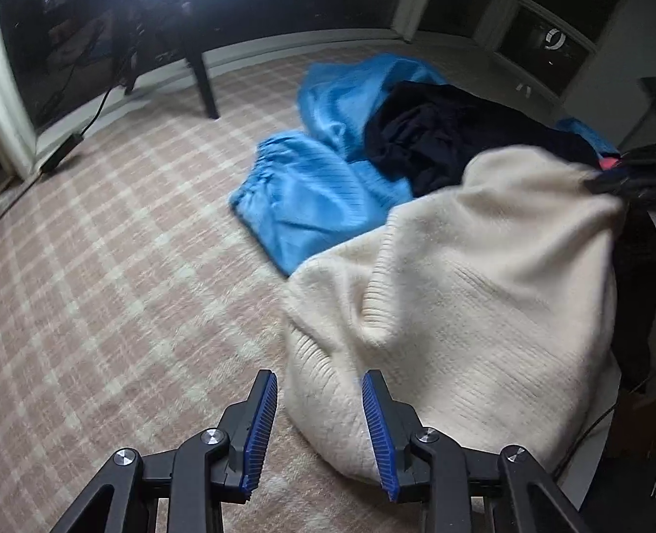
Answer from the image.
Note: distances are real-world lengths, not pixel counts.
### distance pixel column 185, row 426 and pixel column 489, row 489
15.9 cm

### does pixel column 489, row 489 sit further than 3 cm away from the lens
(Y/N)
Y

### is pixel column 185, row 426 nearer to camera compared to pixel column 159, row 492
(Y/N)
N

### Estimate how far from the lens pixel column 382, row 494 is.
14.6 cm

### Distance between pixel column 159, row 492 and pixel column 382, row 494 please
14.7 cm

